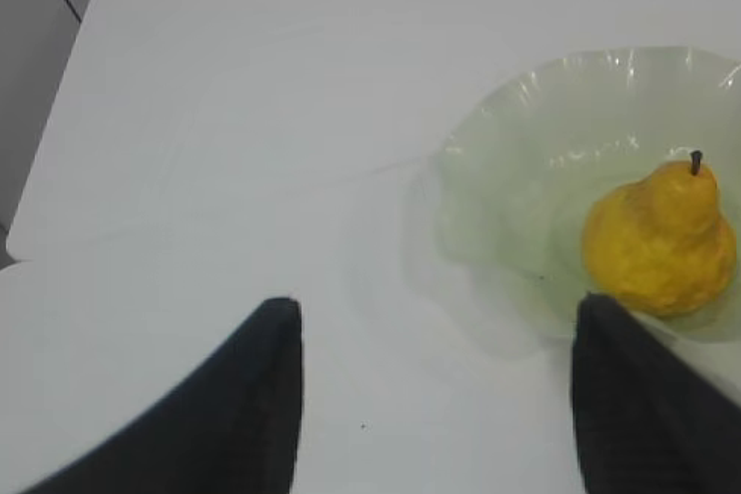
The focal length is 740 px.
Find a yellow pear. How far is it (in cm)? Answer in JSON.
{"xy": [658, 238], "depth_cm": 35.3}
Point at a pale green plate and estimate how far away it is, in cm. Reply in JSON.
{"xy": [581, 125], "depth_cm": 48.1}
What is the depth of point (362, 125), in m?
0.561
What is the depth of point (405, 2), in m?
0.677
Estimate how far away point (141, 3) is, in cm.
77.7
